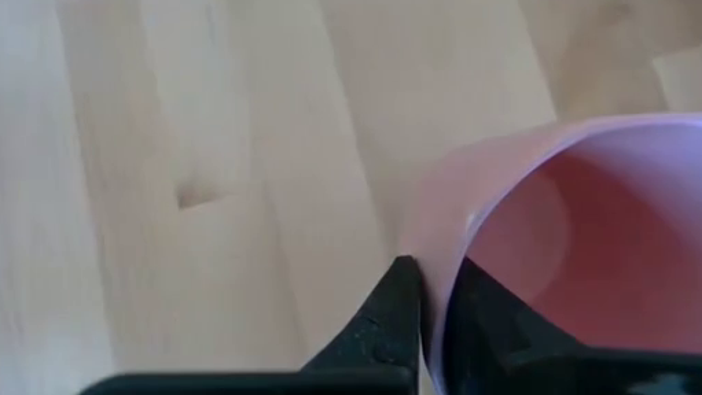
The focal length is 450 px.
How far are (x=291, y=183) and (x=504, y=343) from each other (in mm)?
165

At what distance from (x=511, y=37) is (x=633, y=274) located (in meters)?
0.13

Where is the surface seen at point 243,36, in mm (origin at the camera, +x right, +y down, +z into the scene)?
(-54, -82, 235)

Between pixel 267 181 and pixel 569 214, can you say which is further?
pixel 267 181

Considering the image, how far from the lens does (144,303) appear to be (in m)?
0.22

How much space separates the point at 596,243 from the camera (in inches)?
5.80

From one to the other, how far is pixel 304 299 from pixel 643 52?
19.3cm

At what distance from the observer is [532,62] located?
206 mm

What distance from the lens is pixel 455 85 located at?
211 mm

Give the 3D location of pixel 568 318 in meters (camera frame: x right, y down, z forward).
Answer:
(0.074, 0.042, 0.147)

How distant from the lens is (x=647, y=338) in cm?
12.5

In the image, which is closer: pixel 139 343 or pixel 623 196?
pixel 623 196

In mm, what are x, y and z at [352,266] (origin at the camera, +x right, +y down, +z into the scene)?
(1, 32, 207)

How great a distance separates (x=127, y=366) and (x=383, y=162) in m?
0.16

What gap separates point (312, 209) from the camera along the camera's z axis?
214 mm

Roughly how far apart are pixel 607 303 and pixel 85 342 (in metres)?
0.23

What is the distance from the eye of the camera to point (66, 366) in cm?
22.4

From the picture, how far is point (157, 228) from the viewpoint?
8.93 inches

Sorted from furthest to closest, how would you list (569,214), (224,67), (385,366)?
(224,67), (569,214), (385,366)

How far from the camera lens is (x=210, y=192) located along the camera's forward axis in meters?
0.23

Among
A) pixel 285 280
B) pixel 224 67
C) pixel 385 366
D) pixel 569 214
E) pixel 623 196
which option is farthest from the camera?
pixel 224 67

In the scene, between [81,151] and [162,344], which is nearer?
[162,344]

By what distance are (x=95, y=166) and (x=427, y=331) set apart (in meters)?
0.21
